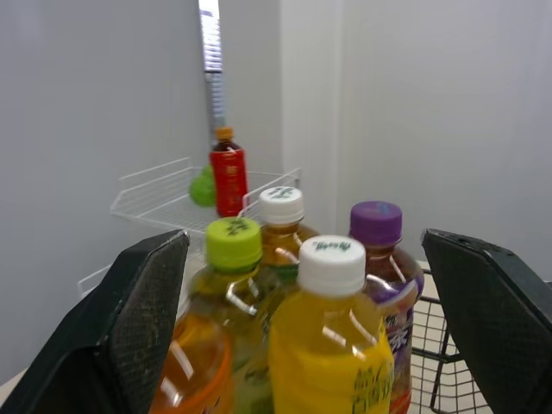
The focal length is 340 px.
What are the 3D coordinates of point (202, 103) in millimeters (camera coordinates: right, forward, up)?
(-197, 888, 270)

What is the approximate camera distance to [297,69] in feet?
2.88

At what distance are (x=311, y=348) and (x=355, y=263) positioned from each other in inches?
1.58

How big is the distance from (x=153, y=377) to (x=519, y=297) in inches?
2.94

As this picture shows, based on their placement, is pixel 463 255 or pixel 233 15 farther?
pixel 233 15

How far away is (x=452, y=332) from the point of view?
8.7 centimetres

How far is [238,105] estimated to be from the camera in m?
0.92

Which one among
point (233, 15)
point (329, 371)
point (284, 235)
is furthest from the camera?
point (233, 15)

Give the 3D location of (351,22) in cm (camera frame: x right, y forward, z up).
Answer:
(21.3, 97.4, 53.2)

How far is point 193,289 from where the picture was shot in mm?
203

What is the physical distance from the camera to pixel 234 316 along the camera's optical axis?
0.19 meters

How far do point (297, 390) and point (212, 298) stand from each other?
0.227ft

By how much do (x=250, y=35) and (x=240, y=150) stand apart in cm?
44.0

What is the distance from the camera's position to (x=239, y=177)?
1.866 feet

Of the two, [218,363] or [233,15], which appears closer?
[218,363]

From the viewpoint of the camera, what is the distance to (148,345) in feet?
0.23

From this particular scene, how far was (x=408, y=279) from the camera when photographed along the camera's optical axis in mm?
212

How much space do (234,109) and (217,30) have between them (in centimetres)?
20.8

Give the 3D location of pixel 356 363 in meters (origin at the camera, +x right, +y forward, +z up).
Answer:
(0.032, 0.138, -0.063)

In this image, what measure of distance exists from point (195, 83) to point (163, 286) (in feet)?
2.84

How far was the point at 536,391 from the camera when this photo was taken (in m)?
0.06

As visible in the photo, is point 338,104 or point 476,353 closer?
point 476,353

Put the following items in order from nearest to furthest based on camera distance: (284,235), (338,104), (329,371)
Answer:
(329,371)
(284,235)
(338,104)
